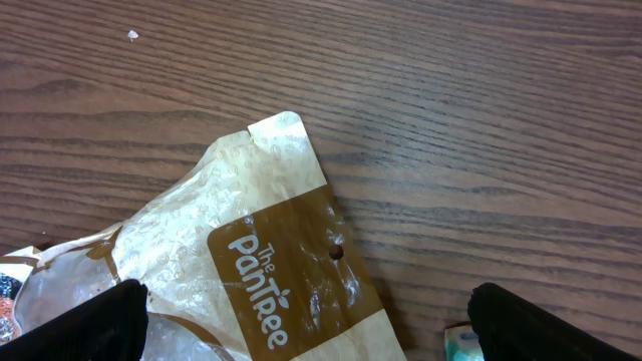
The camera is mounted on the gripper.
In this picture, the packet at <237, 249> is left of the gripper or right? left
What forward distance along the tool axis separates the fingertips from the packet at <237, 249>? 5.3 centimetres
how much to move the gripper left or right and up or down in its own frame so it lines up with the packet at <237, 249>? 3.8 centimetres to the left, 2.2 centimetres down
